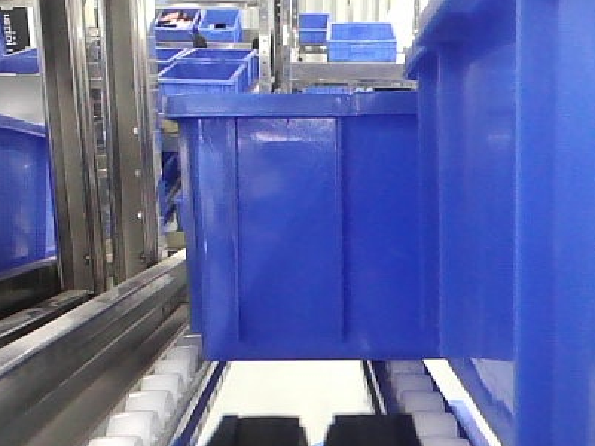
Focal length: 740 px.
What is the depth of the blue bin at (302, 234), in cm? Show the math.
Real size ~ 17.3 cm
Endpoints: (297, 95), (308, 358)
Size in the image = sqrt((308 - 297)**2 + (358 - 95)**2) = 263 px
Depth = focal length * real size / size in the image = 740 * 17.3 / 263 = 48.7 cm
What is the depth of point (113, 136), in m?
0.876
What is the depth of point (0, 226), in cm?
84.7
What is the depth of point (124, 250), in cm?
88.8
